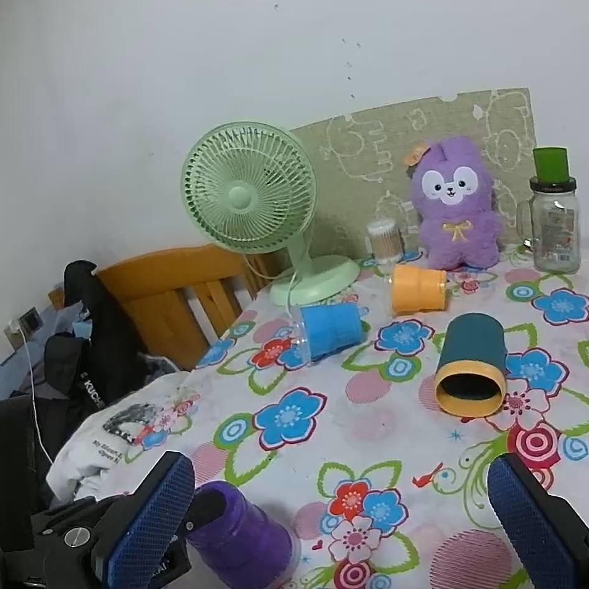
Operator: When the wrist drifts right in the image from above the orange cup @ (416, 288), is it going toward or away from the green fan?
Robot: away from
Operator: Centered and lined up on top of the purple plush toy, would the blue cup @ (327, 327) extend past both ends of it?
Robot: no
Operator: Would a right-to-left scan of this photo reach the blue cup @ (327, 327) before the purple plush toy?
Robot: no
Operator: After swapping the blue cup @ (327, 327) with the purple plush toy, is the blue cup @ (327, 327) on the right or left side of the purple plush toy, as seen by the camera?
Robot: right
Operator: If you stood in front of the camera, facing it, which way, right or left, would you turn your head to look straight at the orange cup @ (416, 288)?
Robot: left
Operator: Which would be easier to squeeze onto a nearly full shelf, the blue cup @ (327, 327) or the purple plush toy?
Robot: the blue cup
